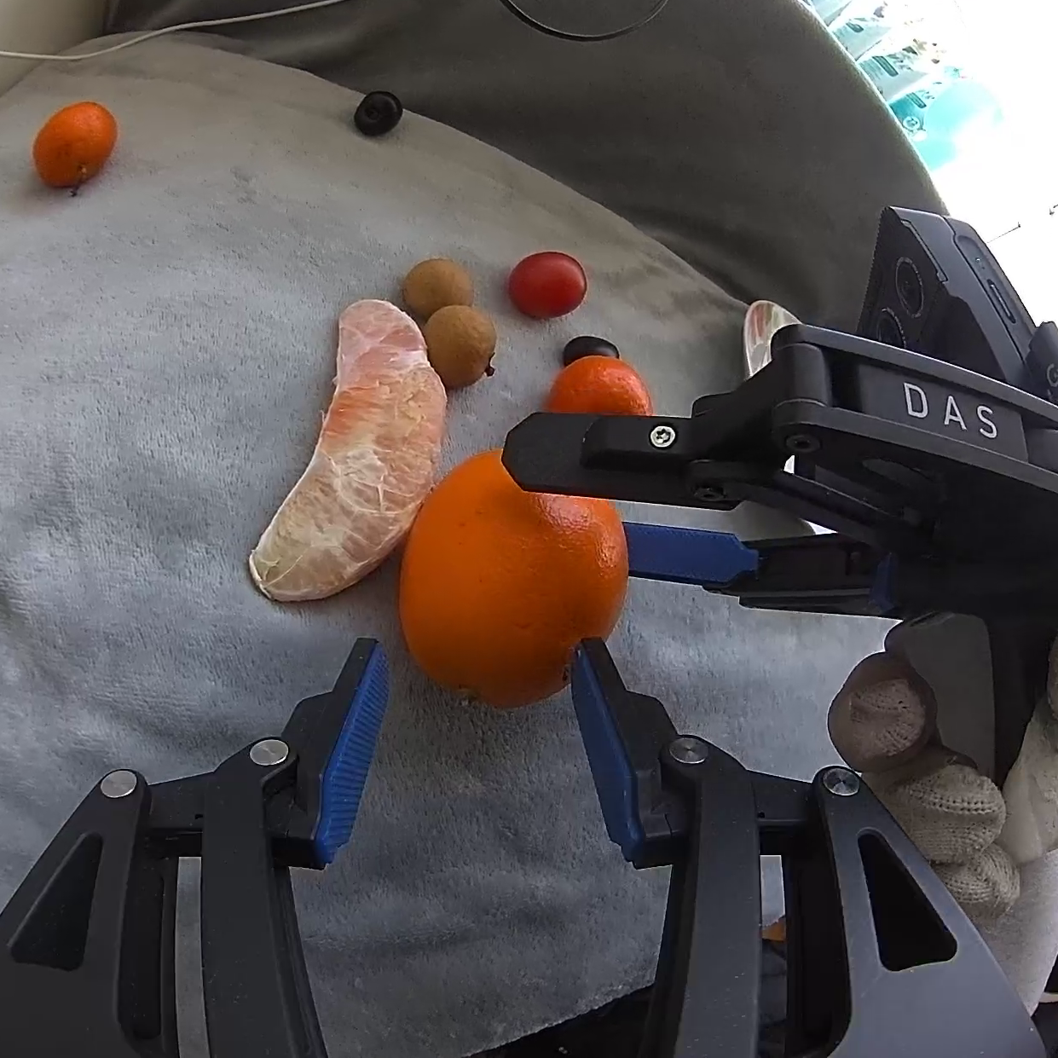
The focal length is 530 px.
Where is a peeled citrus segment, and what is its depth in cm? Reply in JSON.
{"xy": [353, 505], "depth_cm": 14.7}
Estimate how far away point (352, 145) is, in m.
0.201
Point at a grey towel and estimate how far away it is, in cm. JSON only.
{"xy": [64, 405], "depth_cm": 12.2}
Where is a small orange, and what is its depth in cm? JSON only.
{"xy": [509, 575], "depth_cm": 12.3}
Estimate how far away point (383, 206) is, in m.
0.200
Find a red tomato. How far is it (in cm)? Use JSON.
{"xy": [546, 286], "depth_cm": 20.7}
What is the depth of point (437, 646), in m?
0.130
